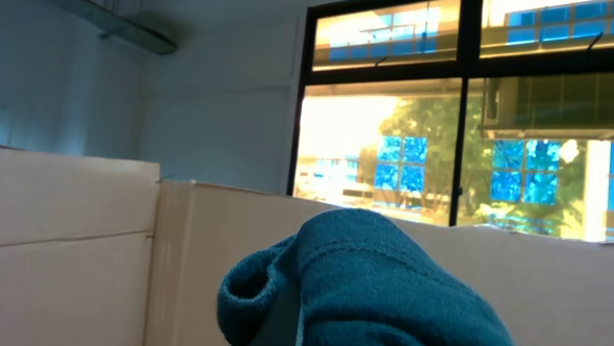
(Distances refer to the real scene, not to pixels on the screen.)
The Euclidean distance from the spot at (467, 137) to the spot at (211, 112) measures 215 cm.
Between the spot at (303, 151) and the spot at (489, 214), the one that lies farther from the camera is the spot at (303, 151).
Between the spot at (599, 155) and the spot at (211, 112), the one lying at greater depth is the spot at (211, 112).
